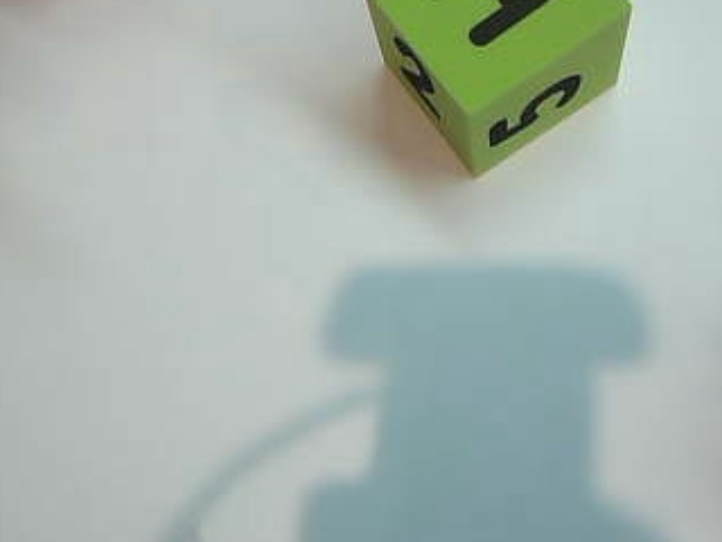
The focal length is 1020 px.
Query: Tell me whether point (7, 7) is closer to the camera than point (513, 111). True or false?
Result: False.
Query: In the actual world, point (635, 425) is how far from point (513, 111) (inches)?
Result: Around 3.6 in.
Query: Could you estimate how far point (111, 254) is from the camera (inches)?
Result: Around 12.7 in.
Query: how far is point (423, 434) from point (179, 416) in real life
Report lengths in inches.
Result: Around 2.9 in.
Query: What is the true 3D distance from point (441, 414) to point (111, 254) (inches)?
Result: Around 4.5 in.
